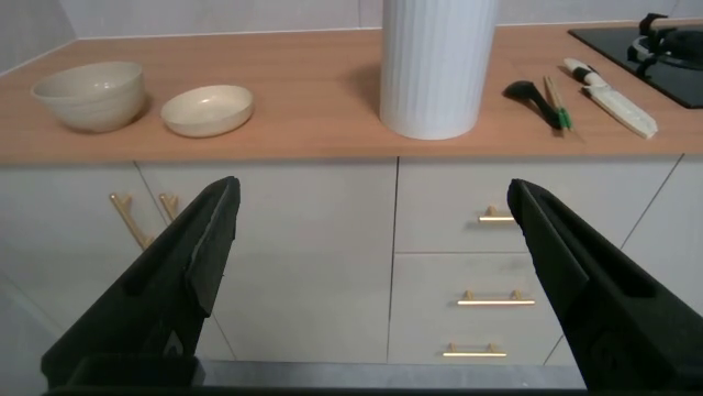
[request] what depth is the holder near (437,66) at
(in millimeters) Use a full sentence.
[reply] In camera coordinates, the holder near (437,66) has a depth of 420 mm.
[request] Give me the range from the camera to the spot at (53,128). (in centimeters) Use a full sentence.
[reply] From the lens, the spot at (53,128) is about 55.3 cm away.
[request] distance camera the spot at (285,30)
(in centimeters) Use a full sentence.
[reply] From where the picture was taken, the spot at (285,30) is about 93.6 cm away.
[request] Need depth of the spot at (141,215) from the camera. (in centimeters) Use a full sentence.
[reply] The distance from the camera to the spot at (141,215) is 60.6 cm.
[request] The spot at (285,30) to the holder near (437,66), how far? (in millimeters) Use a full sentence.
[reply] The direct distance between the spot at (285,30) and the holder near (437,66) works out to 649 mm.
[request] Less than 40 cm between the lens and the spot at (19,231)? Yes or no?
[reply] no
